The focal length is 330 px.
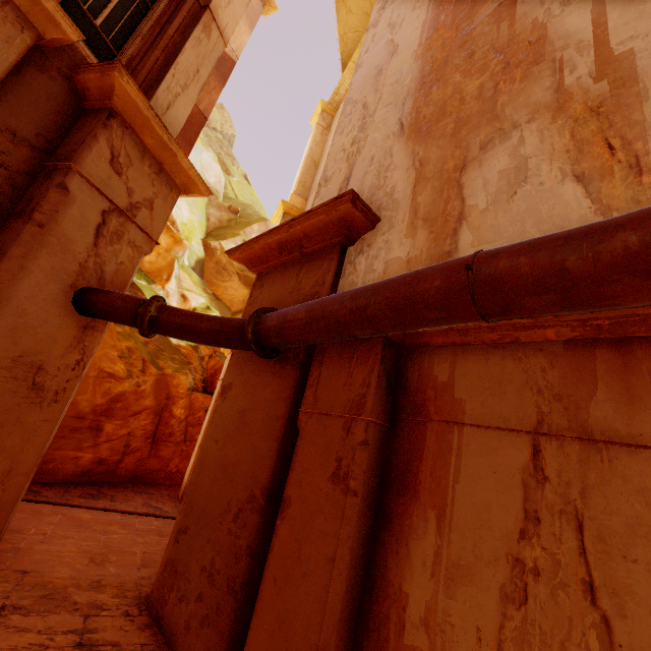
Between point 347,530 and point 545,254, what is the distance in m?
2.62

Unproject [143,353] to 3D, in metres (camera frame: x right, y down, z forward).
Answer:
(-6.67, 1.03, 11.95)

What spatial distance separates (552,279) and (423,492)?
1.98m

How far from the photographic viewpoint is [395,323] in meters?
2.77

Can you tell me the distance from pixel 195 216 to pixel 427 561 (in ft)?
69.0

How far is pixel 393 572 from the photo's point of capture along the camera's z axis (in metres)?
2.68

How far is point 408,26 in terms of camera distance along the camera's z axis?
275 inches

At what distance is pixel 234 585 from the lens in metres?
3.71

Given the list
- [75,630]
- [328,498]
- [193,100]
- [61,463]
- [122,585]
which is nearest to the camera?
[328,498]

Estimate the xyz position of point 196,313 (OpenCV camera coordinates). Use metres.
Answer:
(-2.13, -0.19, 5.38)

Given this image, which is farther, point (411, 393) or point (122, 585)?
point (122, 585)

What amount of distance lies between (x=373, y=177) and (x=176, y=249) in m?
12.8

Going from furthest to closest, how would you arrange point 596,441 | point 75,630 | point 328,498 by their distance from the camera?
point 75,630, point 328,498, point 596,441

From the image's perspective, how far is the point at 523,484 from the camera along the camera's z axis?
7.64ft

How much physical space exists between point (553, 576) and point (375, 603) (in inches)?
55.1

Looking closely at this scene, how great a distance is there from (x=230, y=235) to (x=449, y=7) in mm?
18302

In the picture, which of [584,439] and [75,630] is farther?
[75,630]

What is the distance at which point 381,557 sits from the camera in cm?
279

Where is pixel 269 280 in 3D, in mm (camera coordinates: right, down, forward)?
(-1083, -869, 6246)

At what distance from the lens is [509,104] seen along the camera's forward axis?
4039 millimetres

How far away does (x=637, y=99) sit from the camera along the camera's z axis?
297cm

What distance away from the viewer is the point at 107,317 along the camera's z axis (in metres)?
5.29

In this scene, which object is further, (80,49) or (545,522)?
(80,49)
